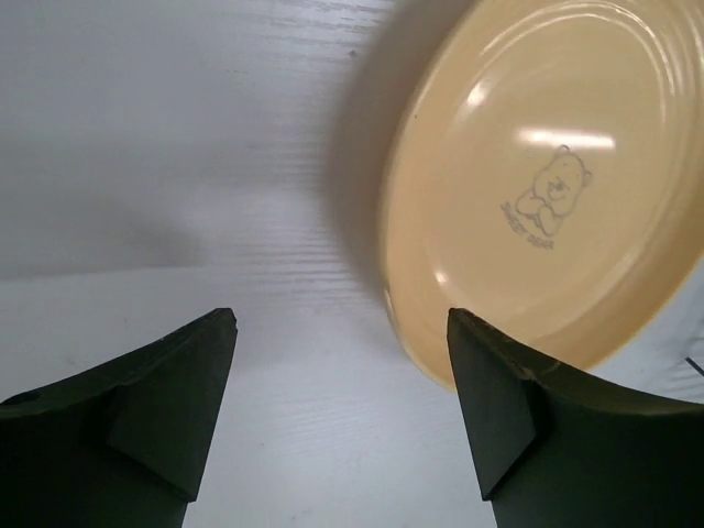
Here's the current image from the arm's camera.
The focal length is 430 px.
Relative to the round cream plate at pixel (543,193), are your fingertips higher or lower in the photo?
lower
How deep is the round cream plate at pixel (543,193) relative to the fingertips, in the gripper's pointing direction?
~2.8 inches
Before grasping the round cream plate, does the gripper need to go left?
no
